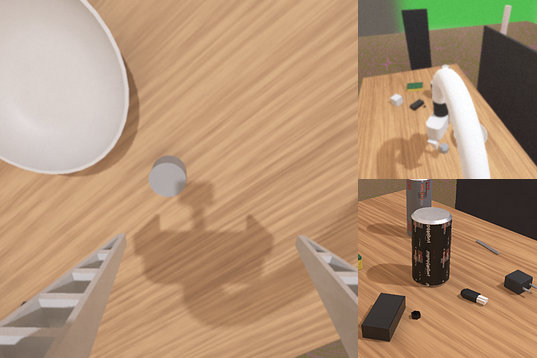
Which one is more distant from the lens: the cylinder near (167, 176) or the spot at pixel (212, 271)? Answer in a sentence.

The more distant is the spot at pixel (212, 271).

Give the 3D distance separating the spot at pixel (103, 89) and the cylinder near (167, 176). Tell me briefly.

103 mm or so.

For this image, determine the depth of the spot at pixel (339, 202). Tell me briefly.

Around 259 mm.

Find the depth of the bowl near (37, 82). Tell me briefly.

213 mm or so.

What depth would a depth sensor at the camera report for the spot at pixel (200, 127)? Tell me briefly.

Depth: 228 mm.

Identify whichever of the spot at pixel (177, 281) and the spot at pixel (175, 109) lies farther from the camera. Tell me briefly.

The spot at pixel (177, 281), I'd say.

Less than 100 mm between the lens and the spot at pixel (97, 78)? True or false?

False.

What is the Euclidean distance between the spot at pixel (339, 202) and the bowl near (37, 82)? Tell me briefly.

Straight line: 354 mm.

